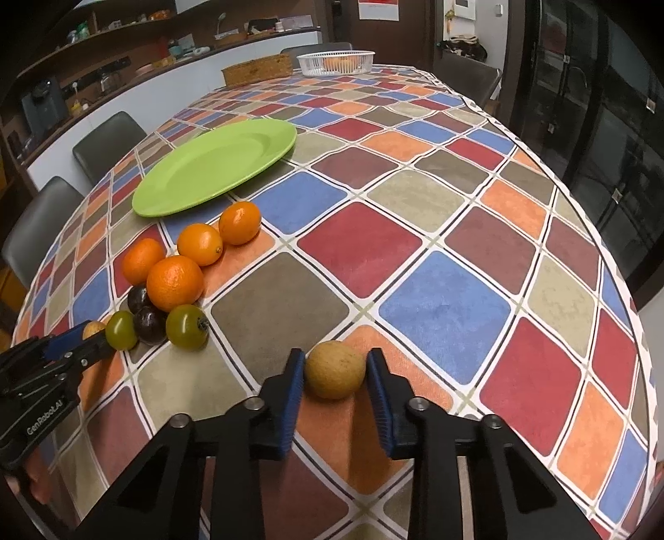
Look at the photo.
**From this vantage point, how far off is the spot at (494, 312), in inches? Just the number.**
5.5

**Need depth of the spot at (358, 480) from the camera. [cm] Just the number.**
9.5

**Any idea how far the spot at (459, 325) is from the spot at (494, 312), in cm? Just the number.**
2.9

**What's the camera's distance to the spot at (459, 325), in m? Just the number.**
0.137

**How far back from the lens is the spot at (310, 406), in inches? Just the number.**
4.7

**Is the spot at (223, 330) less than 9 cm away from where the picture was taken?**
No.

